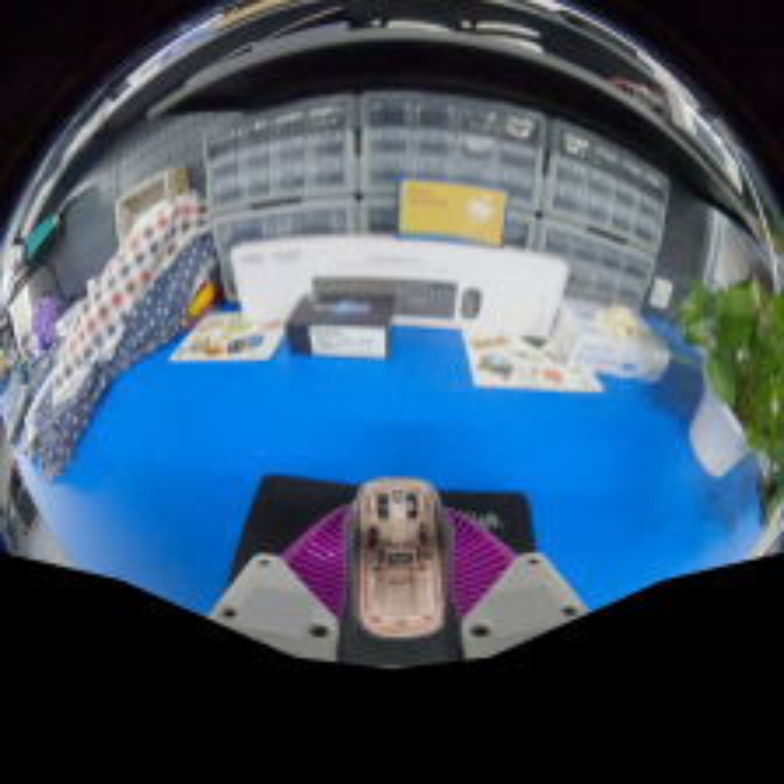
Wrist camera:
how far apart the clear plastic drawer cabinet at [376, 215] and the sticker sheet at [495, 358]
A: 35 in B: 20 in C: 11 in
C

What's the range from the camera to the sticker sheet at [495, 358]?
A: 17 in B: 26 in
A

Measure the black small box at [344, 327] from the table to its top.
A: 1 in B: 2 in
B

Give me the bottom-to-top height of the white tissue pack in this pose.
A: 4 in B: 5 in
A

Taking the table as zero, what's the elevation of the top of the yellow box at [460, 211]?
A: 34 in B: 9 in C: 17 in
B

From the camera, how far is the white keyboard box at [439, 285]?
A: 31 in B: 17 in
B

